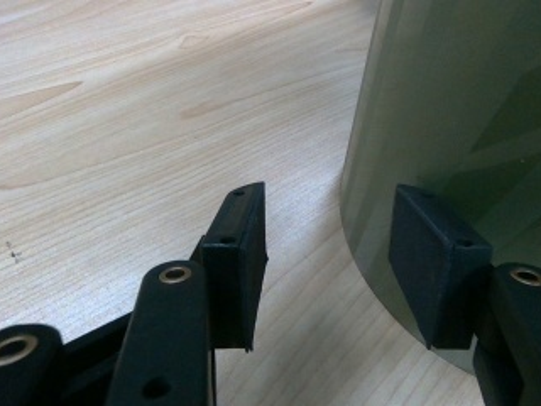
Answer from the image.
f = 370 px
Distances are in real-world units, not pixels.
**What's the spatial distance between pixel (430,254) and pixel (342,215)? Roughly is fine.**
about 9cm

**Is pixel (342,215) farther from the camera than pixel (430,254), or is it the other way around?**
pixel (342,215)

**What's the distance to pixel (131,141) from the camera position? Roughly is fine.**
about 19cm

